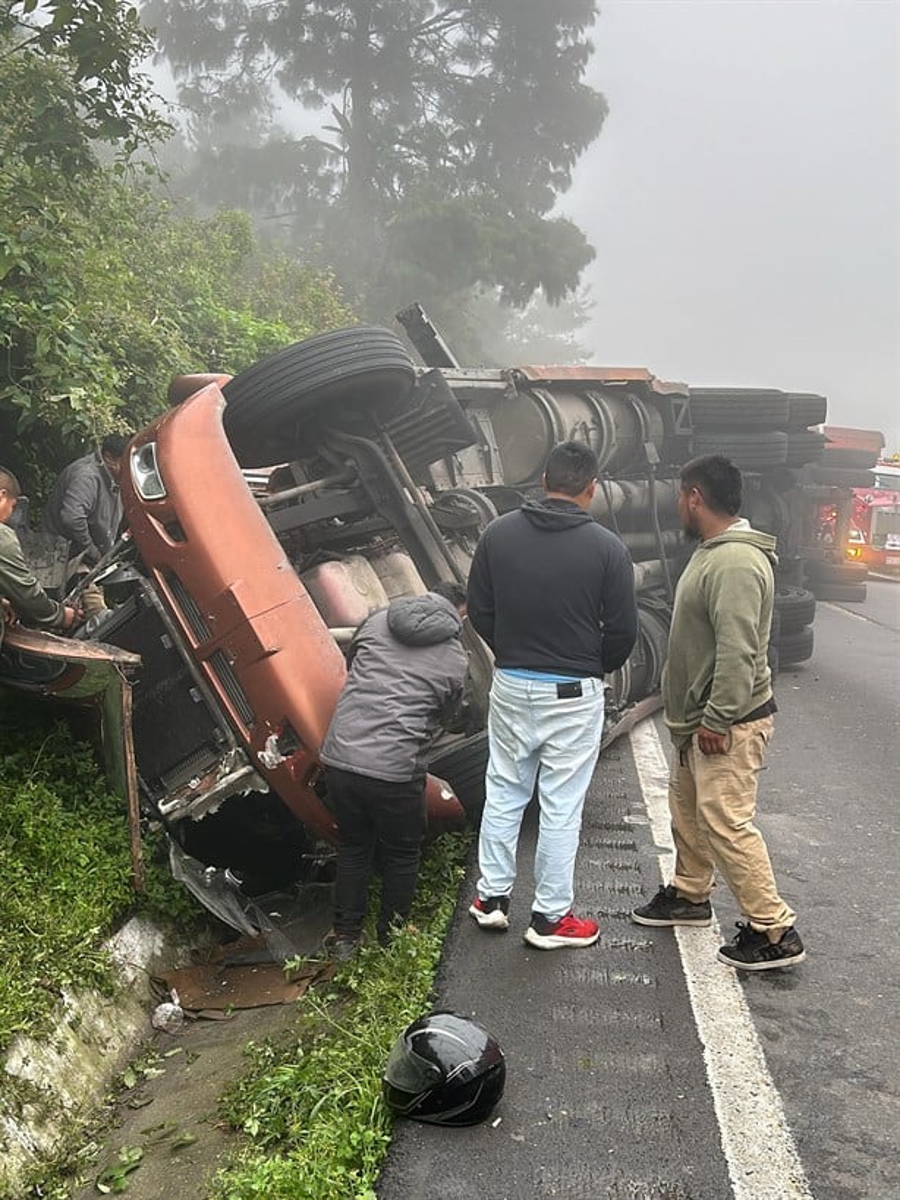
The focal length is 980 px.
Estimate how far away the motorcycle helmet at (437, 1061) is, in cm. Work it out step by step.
Edges: (384, 1068), (506, 1068)
Physical span ≈ 29.5 cm
Span in pixels = 506 - 384 = 122 px
Distance = focal length * physical span / span in pixels = 980 * 29.5 / 122 = 237.0 cm
